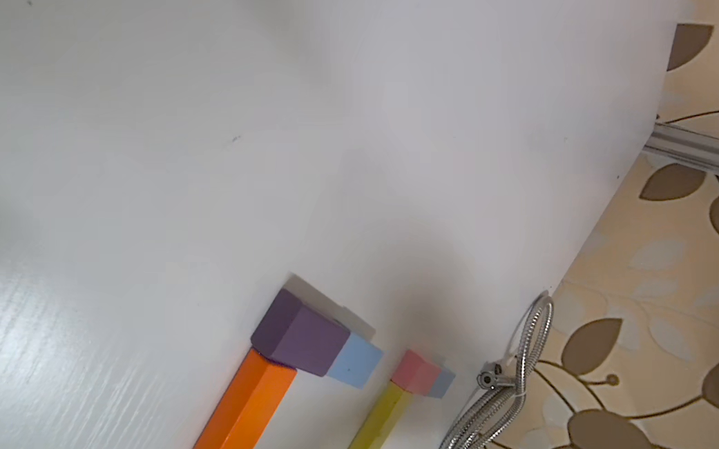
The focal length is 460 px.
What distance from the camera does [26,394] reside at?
0.419 feet

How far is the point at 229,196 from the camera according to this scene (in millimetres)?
168

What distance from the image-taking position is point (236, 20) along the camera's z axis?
145 millimetres

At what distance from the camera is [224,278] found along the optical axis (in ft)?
0.60

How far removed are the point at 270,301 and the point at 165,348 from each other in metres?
0.06

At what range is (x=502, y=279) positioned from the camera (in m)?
0.52

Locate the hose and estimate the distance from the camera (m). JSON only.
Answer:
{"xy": [470, 434], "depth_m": 0.629}

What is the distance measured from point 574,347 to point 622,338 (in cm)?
6.6

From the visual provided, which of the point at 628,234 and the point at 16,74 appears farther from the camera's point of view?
the point at 628,234

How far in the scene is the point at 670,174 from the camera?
2.817 ft

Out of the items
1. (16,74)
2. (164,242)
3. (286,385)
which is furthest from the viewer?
(286,385)

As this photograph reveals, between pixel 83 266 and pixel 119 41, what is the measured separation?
0.06 m

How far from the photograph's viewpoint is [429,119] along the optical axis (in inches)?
10.35

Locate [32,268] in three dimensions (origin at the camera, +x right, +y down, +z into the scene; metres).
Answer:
(-0.093, 0.011, 0.117)

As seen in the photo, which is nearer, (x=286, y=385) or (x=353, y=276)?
(x=286, y=385)

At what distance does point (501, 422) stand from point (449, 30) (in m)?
0.64

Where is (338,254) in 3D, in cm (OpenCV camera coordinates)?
(-1.3, 1.5, 24.3)

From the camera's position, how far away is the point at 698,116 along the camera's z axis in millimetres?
795
